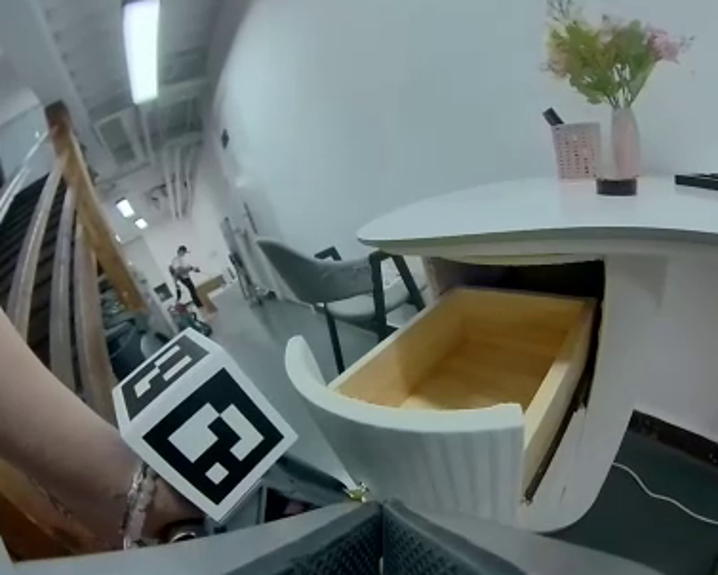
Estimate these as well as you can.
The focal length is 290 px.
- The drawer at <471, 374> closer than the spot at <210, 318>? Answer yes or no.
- Yes
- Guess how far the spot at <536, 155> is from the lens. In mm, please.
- 715 mm or so.
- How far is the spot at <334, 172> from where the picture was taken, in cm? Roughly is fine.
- Somewhere near 157 cm.
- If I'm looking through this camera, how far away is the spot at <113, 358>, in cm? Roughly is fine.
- 128 cm, roughly.
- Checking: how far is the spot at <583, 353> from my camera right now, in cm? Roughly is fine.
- Approximately 30 cm.
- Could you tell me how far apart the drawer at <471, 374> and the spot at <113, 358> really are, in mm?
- It comes to 1744 mm.
